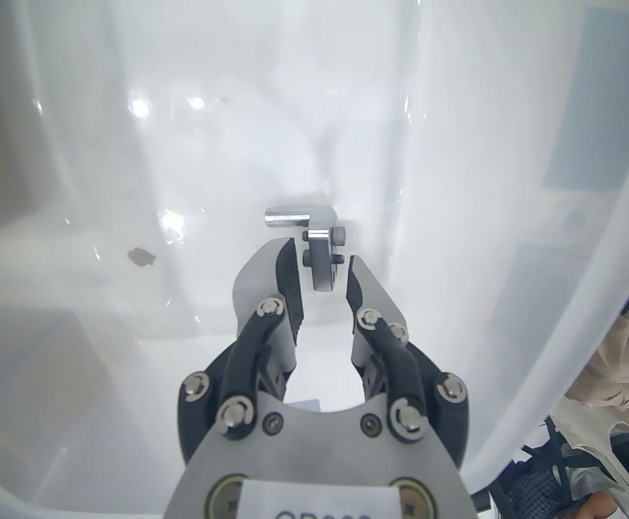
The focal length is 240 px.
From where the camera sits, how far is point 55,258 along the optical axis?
0.402 feet

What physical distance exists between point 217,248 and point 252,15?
0.343 feet

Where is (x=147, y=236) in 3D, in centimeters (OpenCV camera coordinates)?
(-9.0, -1.3, 12.5)

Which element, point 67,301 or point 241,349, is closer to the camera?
point 241,349

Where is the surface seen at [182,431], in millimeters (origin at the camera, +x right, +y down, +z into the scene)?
(-37, 49, 64)

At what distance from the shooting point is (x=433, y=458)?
53 millimetres

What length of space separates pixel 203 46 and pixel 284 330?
11.8 cm

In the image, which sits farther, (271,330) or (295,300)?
(295,300)

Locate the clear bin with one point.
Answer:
(443,207)

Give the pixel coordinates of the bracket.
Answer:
(322, 270)

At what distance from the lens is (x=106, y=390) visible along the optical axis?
168mm

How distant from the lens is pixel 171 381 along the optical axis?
177 mm

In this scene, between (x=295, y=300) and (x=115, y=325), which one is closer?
(x=295, y=300)

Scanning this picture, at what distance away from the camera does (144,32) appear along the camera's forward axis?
8.4 cm

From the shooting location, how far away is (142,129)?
100 millimetres

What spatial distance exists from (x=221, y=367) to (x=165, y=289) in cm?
8.6

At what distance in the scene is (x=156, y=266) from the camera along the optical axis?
0.133 metres

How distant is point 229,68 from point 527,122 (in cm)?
15.6

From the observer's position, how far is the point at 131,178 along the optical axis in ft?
0.358
